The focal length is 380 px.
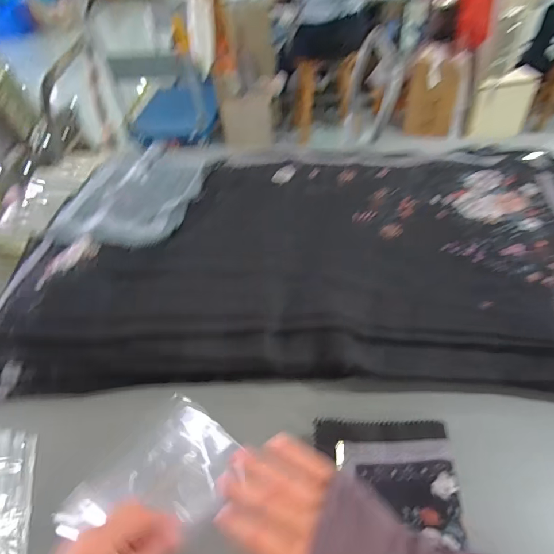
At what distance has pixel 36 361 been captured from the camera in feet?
1.999

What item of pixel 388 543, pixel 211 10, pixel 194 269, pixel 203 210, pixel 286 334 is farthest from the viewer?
pixel 211 10

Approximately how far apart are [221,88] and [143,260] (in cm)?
201.2

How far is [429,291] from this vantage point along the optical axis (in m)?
0.617

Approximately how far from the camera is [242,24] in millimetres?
2374

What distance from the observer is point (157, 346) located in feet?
1.973

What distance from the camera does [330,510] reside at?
263mm

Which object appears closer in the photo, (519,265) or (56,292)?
(519,265)

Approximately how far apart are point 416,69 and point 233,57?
105.7 centimetres

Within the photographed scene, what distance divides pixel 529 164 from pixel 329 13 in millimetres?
1654

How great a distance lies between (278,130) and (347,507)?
2751 millimetres

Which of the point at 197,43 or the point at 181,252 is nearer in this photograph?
the point at 181,252

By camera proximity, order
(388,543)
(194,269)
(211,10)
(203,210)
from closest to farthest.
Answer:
(388,543)
(194,269)
(203,210)
(211,10)

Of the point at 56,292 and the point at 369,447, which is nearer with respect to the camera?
the point at 369,447

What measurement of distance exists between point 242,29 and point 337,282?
229.8 cm

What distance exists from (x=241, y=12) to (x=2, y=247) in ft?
6.867

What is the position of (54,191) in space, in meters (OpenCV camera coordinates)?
(-0.525, -0.193, 0.984)

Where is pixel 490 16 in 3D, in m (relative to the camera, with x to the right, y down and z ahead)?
(1.059, -1.259, 1.963)

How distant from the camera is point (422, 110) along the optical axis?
94.71 inches

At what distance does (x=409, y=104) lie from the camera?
7.963 feet

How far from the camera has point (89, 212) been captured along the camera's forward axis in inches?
32.63

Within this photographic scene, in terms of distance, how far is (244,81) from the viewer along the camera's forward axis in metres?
2.480

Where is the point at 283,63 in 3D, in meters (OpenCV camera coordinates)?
(0.056, -1.230, 2.413)
